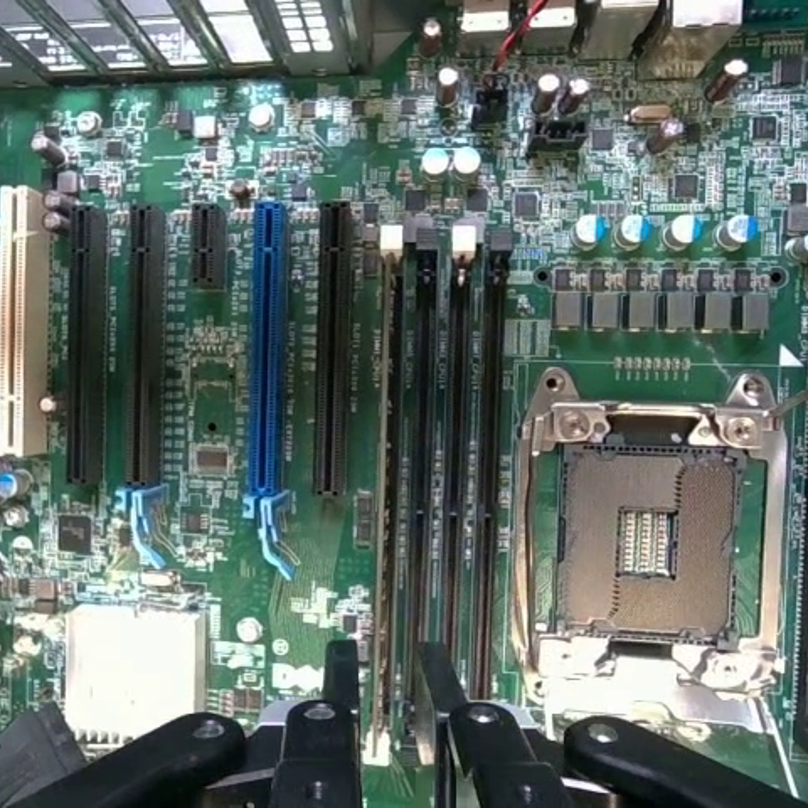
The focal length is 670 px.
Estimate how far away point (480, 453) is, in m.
0.203
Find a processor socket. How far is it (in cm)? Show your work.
Position in the image: (647, 537)
Opposite edges: (642, 705), (654, 401)
Span in pixels = √((654 - 642)² + (705 - 401)²) = 304 px
Actual span ≈ 8.9 cm
Distance from the camera = focal length · actual span / span in pixels = 670 · 8.9 / 304 = 19.6 cm
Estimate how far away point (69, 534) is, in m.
0.224
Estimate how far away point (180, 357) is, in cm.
21.8
